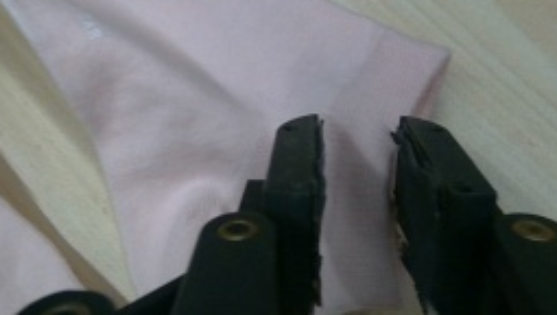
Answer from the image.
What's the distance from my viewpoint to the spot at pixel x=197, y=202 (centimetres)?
Roughly 10.3 centimetres
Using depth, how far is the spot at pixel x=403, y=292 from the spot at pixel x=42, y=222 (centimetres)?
Roughly 9.6 centimetres
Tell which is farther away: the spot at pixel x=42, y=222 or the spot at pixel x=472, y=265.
The spot at pixel x=42, y=222
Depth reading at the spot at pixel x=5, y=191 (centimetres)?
Roughly 13.6 centimetres
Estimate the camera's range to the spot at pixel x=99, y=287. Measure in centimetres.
Roughly 12.7 centimetres
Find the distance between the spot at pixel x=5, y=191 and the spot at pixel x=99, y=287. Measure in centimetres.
Roughly 3.8 centimetres
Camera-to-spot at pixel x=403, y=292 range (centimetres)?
Roughly 11.8 centimetres
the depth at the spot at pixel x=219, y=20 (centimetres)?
Roughly 12.3 centimetres
